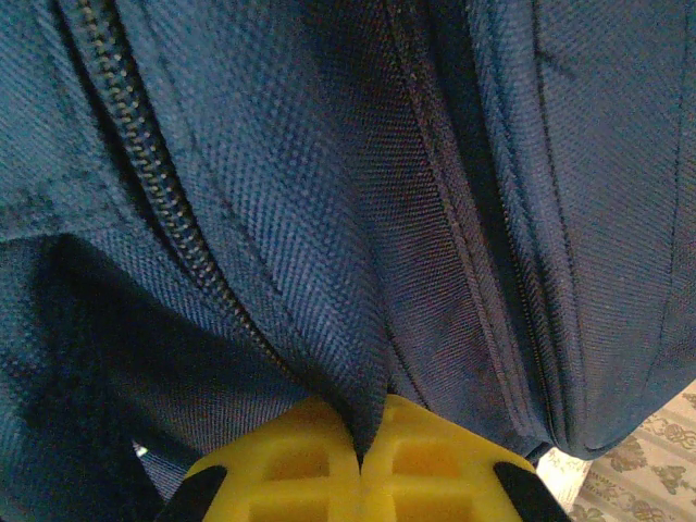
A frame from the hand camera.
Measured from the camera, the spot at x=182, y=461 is 0.09 m away.
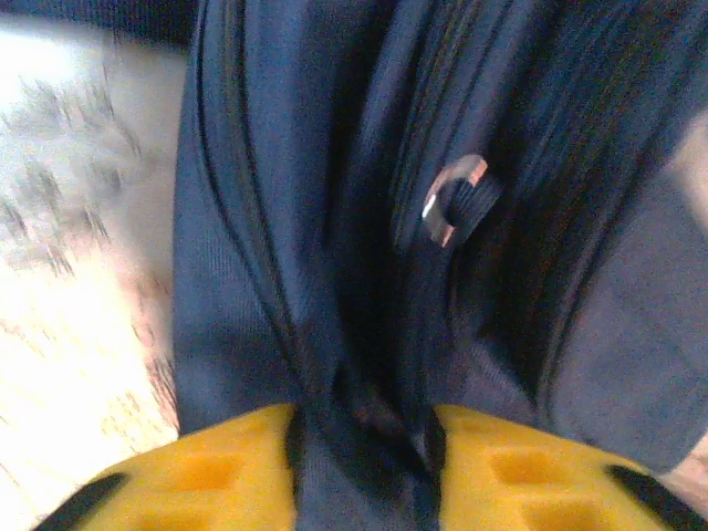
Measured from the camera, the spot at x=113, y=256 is 0.13 m away.
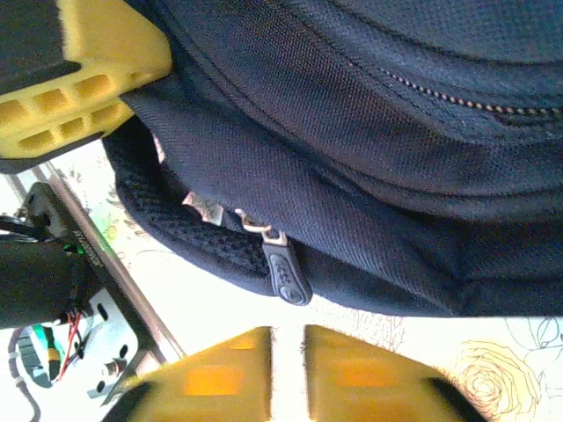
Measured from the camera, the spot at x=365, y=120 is 0.09 m away.
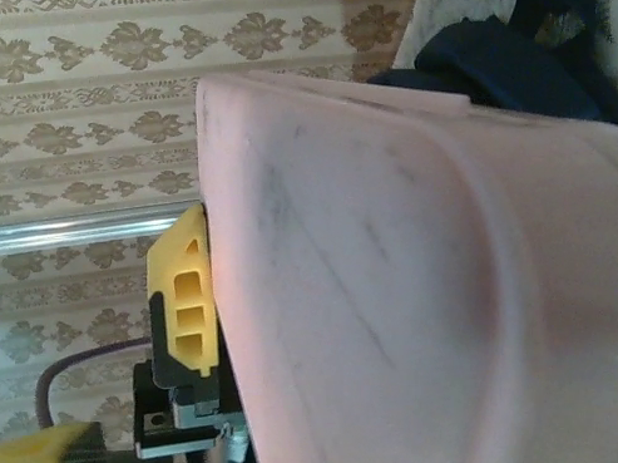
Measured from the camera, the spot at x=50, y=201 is 0.76 m away.
